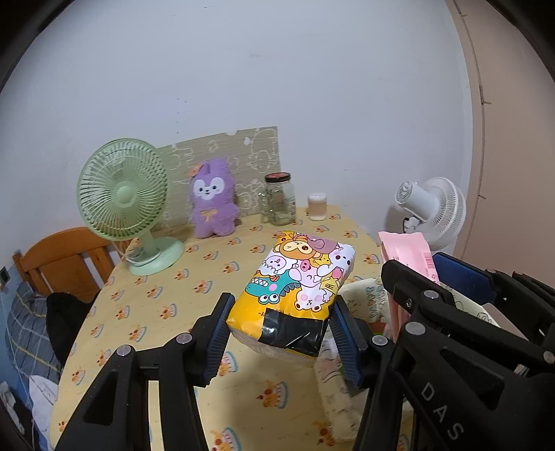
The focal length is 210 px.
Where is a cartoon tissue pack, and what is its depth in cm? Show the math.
Position in the image: (295, 288)
Edge pixels: (253, 277), (332, 309)
Apparent size = √((332 − 253)² + (309 − 277)²) = 85 px
True size ≈ 4.5 cm
Distance = focal length × true size ÷ apparent size = 210 × 4.5 ÷ 85 = 11.1 cm
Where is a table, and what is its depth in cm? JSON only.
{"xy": [156, 312], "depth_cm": 33.8}
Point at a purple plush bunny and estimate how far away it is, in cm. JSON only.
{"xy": [213, 201], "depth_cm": 54.6}
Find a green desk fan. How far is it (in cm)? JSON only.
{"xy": [125, 194], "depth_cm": 32.2}
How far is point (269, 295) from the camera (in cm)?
10.5
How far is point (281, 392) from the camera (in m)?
0.210
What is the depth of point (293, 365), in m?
0.243
